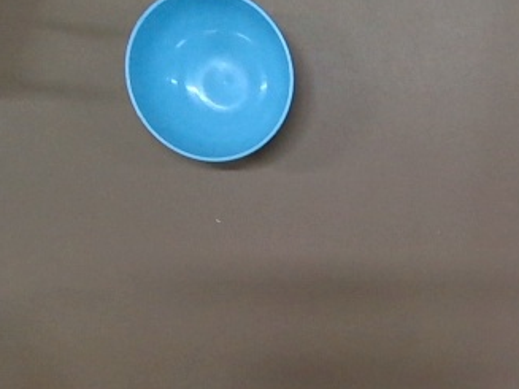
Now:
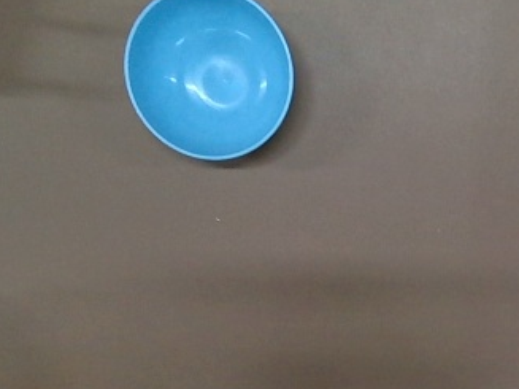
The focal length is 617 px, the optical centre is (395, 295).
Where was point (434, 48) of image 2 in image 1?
[433, 50]
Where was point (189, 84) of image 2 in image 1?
[190, 86]
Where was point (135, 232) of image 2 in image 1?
[136, 233]
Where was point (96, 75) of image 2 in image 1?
[96, 77]
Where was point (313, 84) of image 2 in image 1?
[313, 86]
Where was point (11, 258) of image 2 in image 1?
[12, 259]
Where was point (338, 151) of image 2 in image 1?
[339, 153]
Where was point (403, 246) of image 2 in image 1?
[403, 248]
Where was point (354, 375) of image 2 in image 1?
[354, 376]
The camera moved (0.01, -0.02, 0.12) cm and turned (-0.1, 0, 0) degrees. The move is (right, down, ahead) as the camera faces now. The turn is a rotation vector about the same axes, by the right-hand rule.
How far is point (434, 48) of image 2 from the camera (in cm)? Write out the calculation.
Same point in image 1: (433, 50)
Lens distortion: small
Corrected for the turn = (433, 50) rotated by (0.1, 0, 0) degrees = (433, 49)
Shift in x = 433 - 434 = -1 px, too small to triangulate
Depth ≈ 53.9 cm
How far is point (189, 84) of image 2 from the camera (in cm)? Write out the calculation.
Same point in image 1: (190, 86)
Lens distortion: small
Corrected for the turn = (190, 86) rotated by (0.1, 0, 0) degrees = (190, 85)
Shift in x = 190 - 189 = 1 px, too small to triangulate
Depth ≈ 52.7 cm
